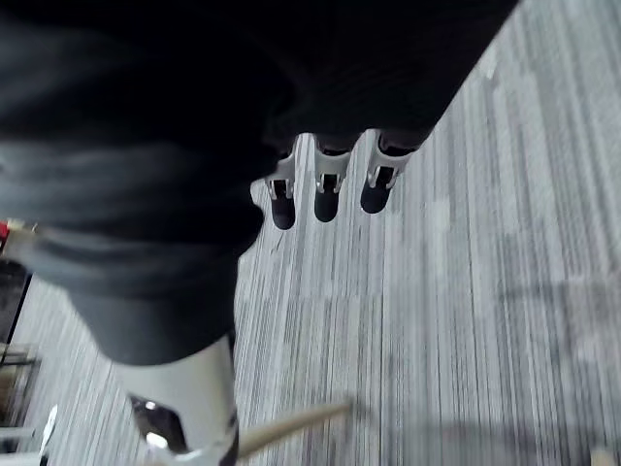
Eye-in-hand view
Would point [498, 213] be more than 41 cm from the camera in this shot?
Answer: Yep
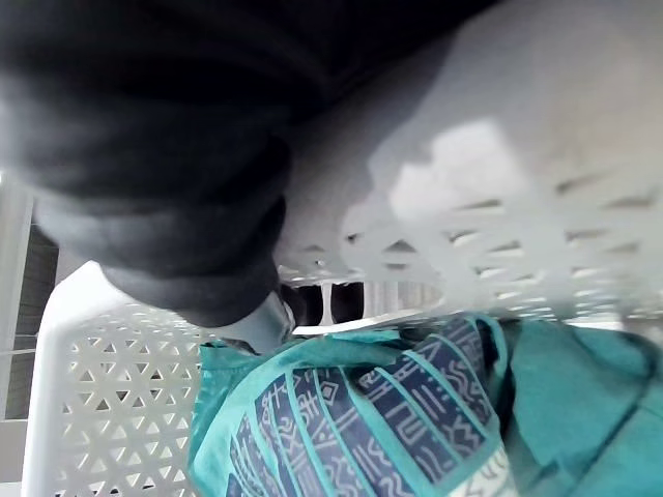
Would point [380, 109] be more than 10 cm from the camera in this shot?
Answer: Nope
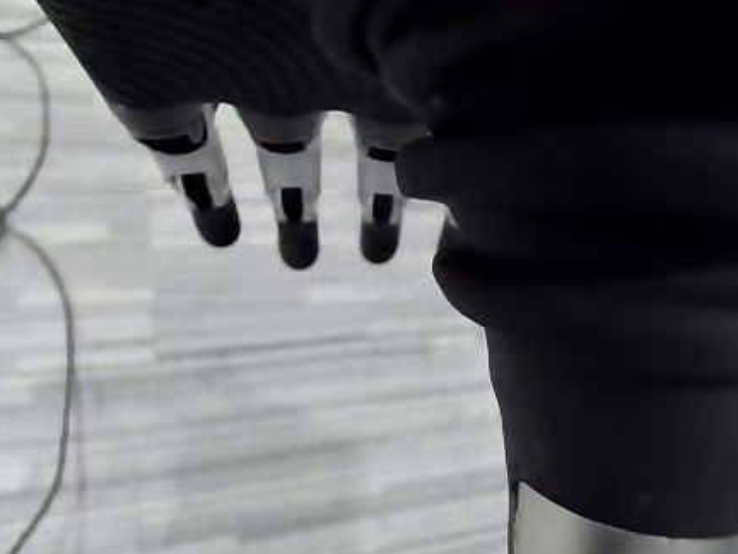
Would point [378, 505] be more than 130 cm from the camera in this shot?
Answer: Nope
